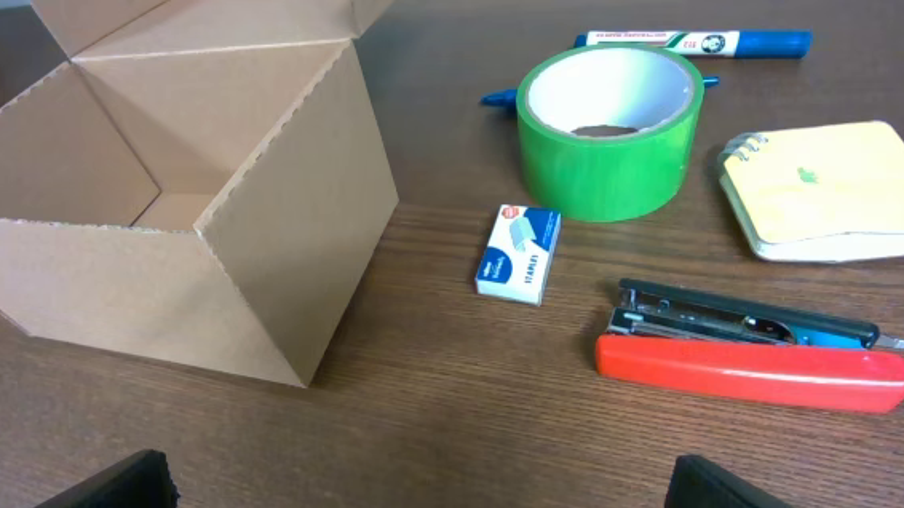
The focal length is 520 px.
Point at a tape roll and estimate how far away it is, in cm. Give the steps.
Location: (606, 178)
Opposite edges: (519, 133), (693, 133)
Size in pixels = 693 − 519 = 174 px
Actual size ≈ 8.2 cm
Depth = focal length × actual size / size in pixels = 520 × 8.2 / 174 = 24.5 cm
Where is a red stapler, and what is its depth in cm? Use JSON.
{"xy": [698, 342], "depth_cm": 20.0}
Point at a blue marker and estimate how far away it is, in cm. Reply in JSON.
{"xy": [737, 42], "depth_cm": 32.4}
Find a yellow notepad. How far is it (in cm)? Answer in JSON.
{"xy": [829, 186], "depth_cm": 23.7}
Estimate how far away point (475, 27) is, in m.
0.43
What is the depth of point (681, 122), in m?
0.24
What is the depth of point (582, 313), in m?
0.24
